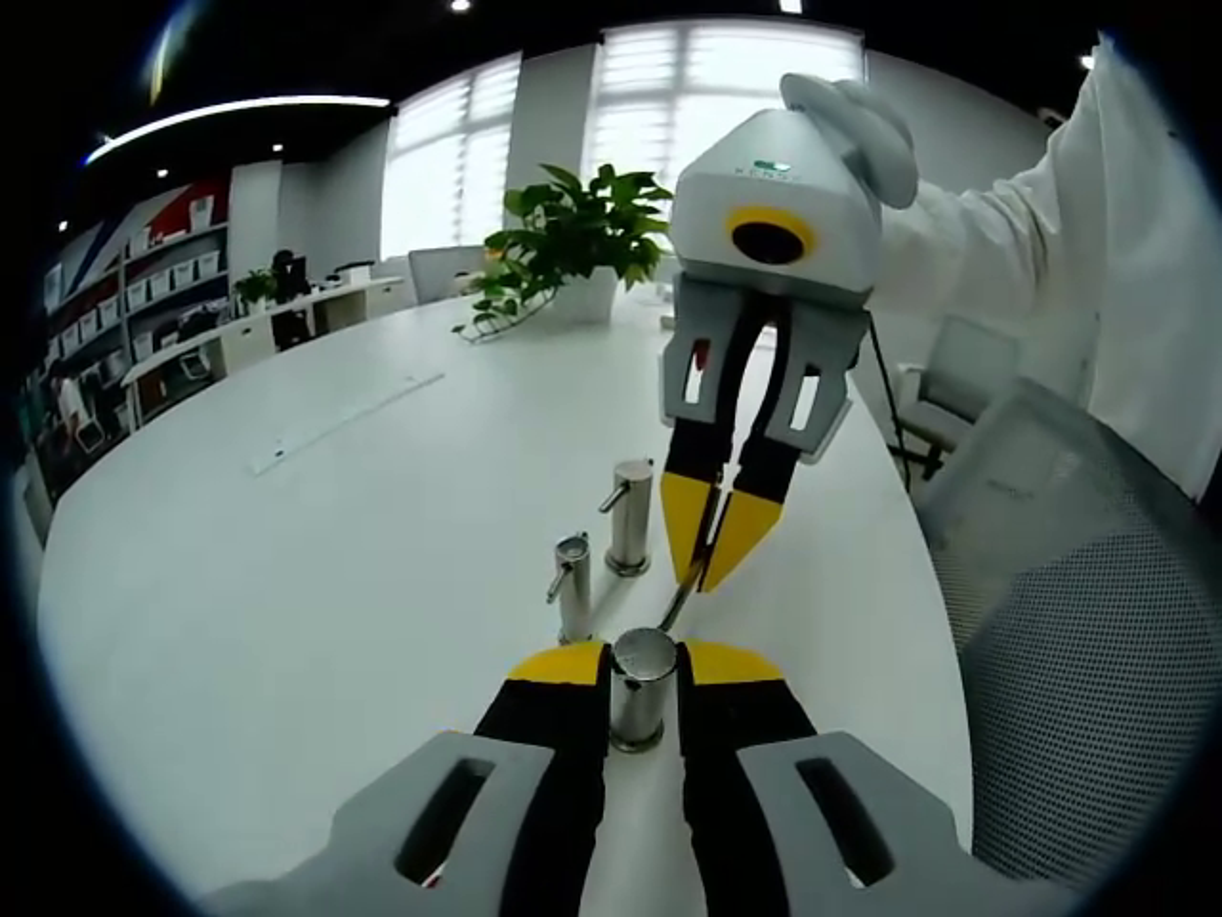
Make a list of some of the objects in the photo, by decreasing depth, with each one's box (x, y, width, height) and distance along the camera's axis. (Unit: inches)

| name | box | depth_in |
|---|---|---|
| gray mesh chair | [409, 245, 76, 61] | 55.2 |
| gray mesh chair | [895, 315, 127, 165] | 54.1 |
| green potted plant | [453, 164, 219, 176] | 27.9 |

